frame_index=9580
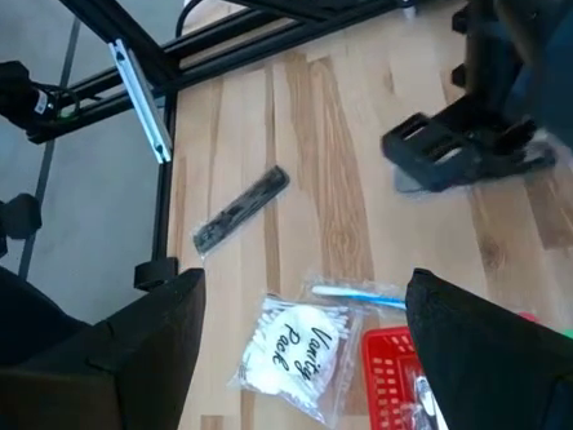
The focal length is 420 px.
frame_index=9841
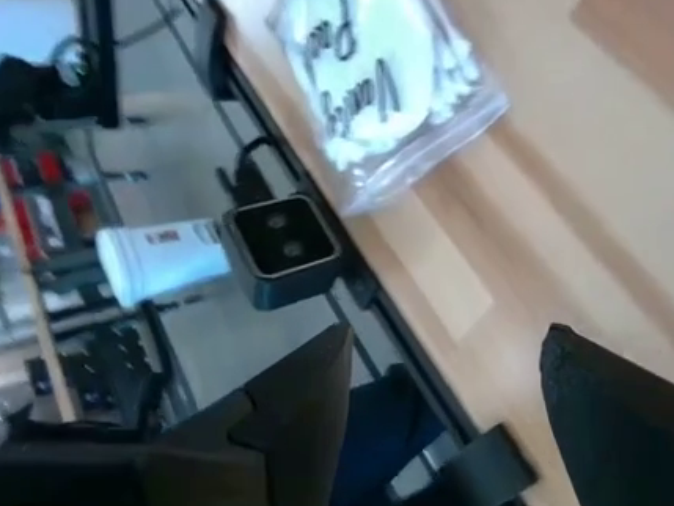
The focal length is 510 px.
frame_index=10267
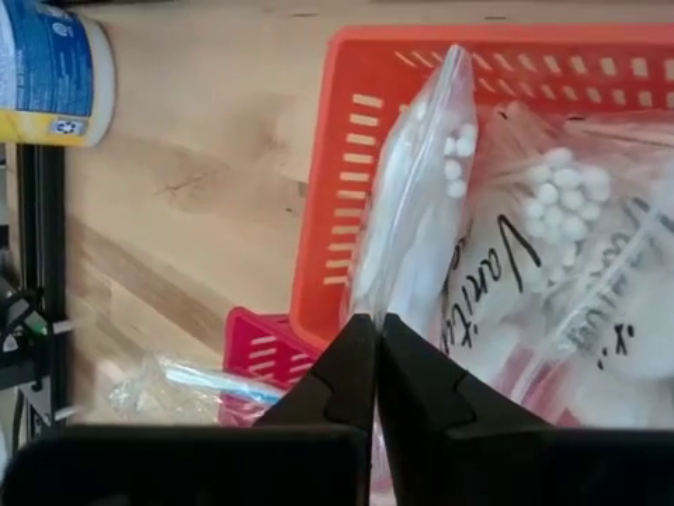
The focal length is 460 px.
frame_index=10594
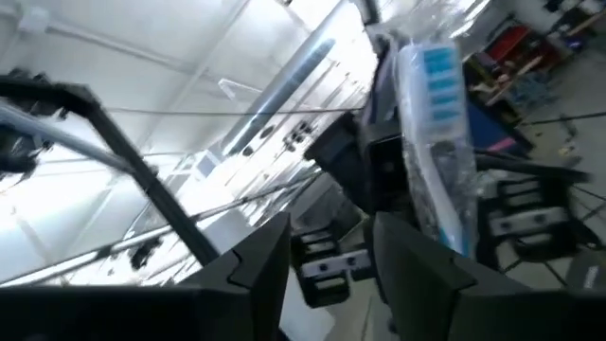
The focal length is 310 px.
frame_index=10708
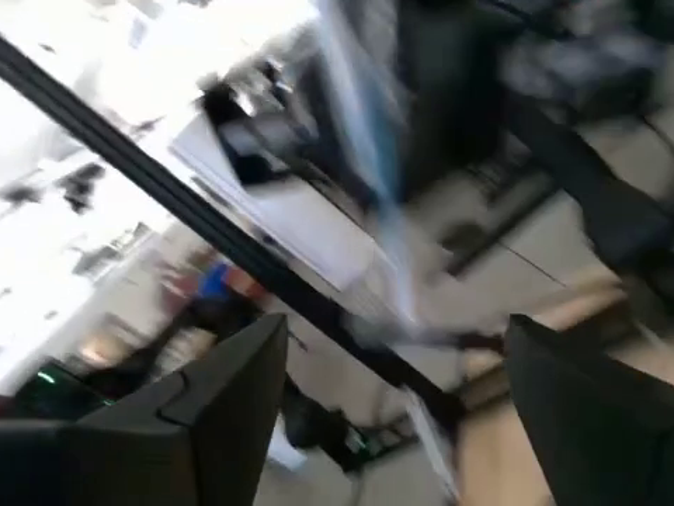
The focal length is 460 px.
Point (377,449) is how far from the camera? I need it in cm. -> Approximately 81.4 centimetres
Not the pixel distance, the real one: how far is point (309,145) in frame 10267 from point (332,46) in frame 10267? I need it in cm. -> Approximately 8.9 centimetres
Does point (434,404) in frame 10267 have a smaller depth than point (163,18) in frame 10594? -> Yep
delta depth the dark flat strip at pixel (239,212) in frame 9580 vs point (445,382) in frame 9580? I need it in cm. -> Approximately 36.6 centimetres
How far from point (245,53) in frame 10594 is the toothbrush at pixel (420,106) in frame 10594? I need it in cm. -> Approximately 337.9 centimetres
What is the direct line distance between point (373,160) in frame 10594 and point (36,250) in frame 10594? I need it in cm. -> Approximately 363.7 centimetres
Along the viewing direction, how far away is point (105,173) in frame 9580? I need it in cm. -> Approximately 183.0 centimetres
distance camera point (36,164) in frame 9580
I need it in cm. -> Approximately 208.4 centimetres
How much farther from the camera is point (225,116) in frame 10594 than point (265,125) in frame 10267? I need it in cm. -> 366.2 centimetres
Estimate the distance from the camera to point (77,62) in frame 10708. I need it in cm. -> Approximately 345.6 centimetres
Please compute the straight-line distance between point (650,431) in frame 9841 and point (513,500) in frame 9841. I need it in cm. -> Approximately 15.4 centimetres
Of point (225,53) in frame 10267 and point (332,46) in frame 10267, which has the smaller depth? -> Point (332,46) in frame 10267
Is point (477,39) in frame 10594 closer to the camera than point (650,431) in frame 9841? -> Nope
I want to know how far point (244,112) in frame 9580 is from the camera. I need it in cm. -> Approximately 49.9 centimetres
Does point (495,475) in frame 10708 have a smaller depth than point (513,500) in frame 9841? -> Nope
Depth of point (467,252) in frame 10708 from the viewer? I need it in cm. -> Approximately 94.7 centimetres
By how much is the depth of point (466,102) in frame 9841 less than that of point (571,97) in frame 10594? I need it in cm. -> 377.6 centimetres
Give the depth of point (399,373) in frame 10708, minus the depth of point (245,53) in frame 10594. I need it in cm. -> -252.7 centimetres
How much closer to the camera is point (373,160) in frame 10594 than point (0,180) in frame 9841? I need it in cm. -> 304.3 centimetres
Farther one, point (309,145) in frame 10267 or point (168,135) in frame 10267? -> Point (168,135) in frame 10267
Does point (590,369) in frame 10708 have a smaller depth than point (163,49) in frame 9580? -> Yep
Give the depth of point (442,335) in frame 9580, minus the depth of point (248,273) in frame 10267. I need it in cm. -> -19.6 centimetres
